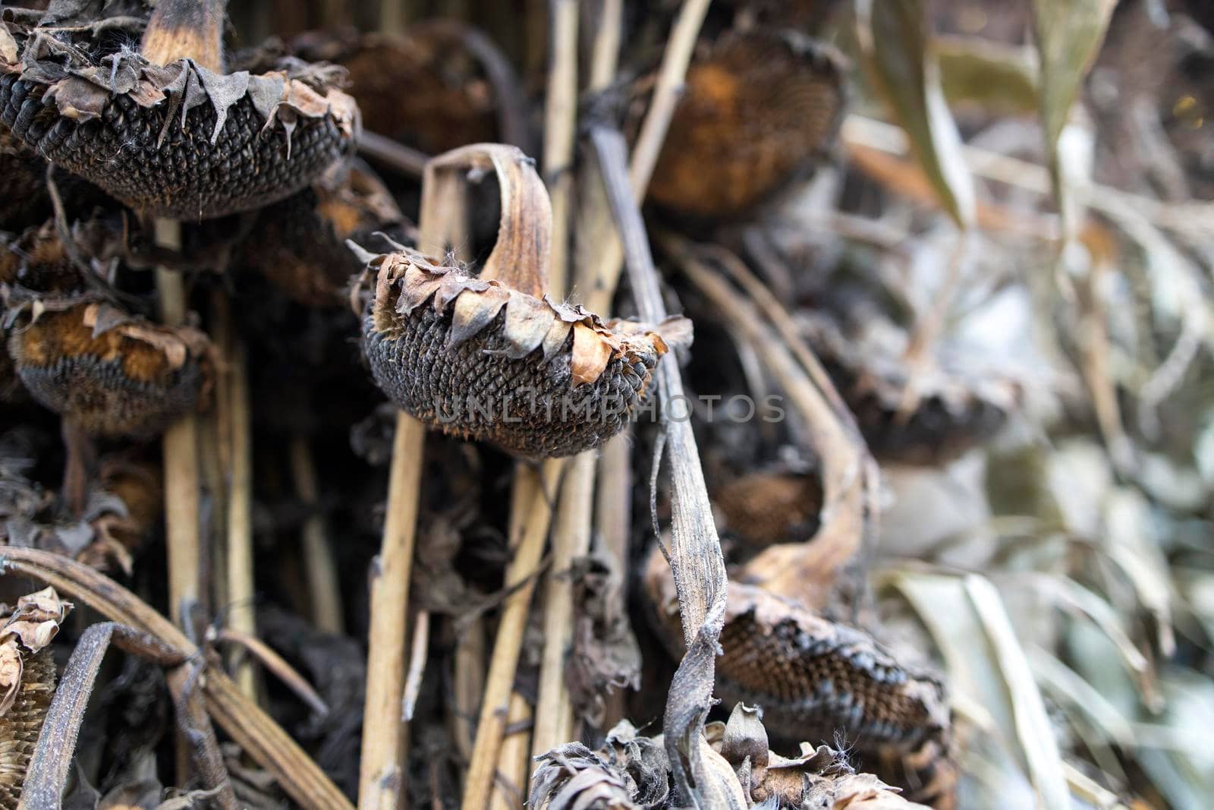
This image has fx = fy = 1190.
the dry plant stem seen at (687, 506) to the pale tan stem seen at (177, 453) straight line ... 28.7 cm
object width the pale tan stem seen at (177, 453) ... 1.6 cm
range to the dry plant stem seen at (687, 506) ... 53.0 cm
